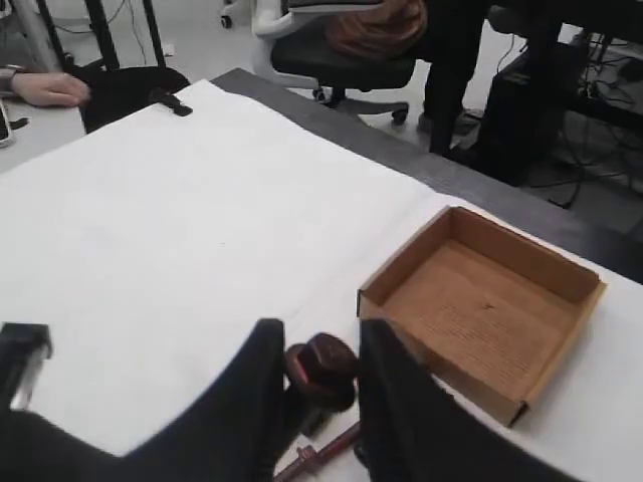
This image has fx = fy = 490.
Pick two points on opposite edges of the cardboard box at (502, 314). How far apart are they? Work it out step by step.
Real size ≈ 15.7 cm
Opposite edges: (405, 243), (564, 360)
Size in the image = √((564 - 405)² + (360 - 243)²) = 197 px
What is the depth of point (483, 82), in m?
2.124
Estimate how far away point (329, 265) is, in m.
0.489
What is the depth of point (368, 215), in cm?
54.5
